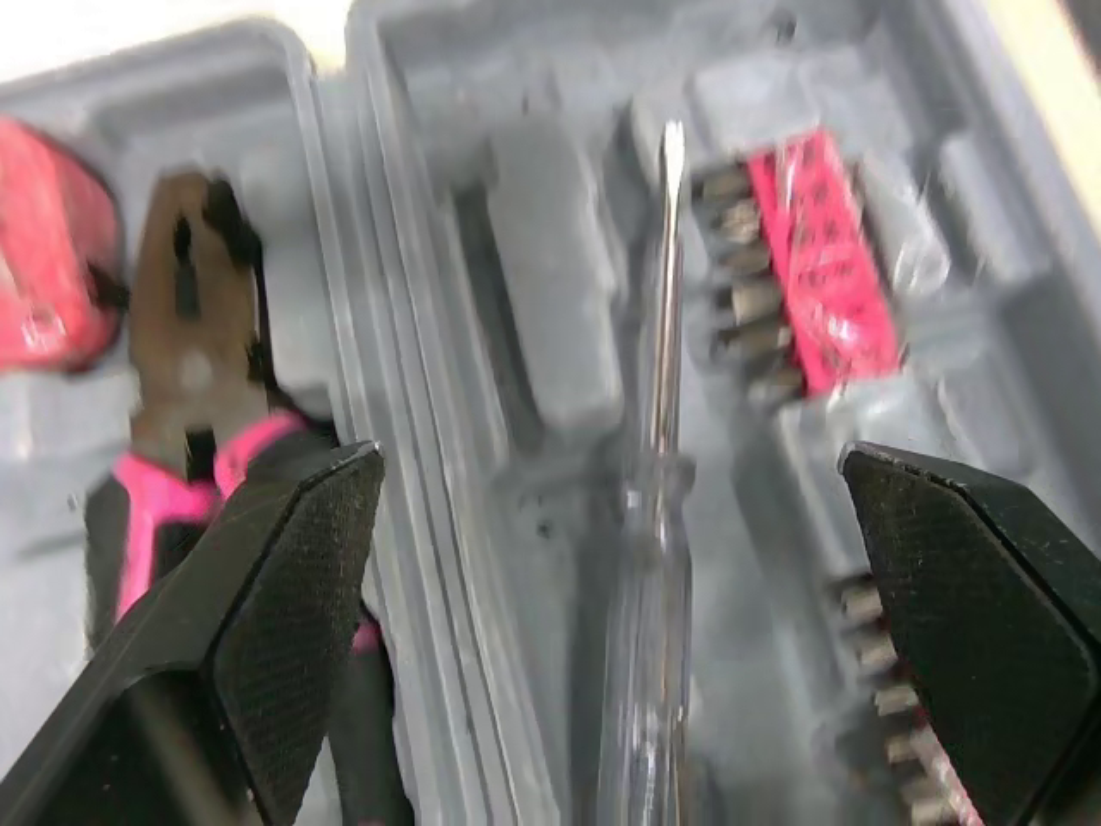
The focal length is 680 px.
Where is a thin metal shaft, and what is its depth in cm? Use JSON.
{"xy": [663, 434], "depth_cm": 12.4}
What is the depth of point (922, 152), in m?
0.132
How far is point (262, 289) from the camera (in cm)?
13.3
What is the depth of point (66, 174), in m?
0.139
